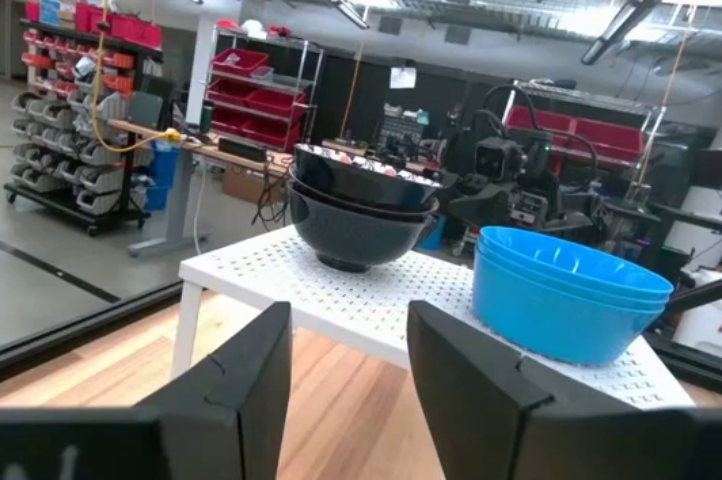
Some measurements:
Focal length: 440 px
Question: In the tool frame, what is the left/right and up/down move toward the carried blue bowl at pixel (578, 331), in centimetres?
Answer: Right by 14.5 cm, down by 7.8 cm.

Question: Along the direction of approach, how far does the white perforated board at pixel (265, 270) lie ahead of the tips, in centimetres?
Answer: Approximately 18.7 cm.

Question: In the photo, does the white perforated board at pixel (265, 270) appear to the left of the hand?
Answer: Yes.

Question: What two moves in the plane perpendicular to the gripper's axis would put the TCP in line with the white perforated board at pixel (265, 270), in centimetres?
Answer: Left by 4.4 cm, down by 6.4 cm.

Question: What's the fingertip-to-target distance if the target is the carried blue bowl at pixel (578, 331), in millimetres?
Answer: Approximately 208 mm.

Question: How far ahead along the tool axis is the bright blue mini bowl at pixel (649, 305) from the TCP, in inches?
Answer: Approximately 4.8 in.

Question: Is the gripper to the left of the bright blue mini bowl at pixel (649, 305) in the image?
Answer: Yes.

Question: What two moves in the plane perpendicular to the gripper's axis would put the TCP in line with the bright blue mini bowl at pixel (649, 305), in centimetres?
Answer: Right by 17.8 cm, down by 5.8 cm.

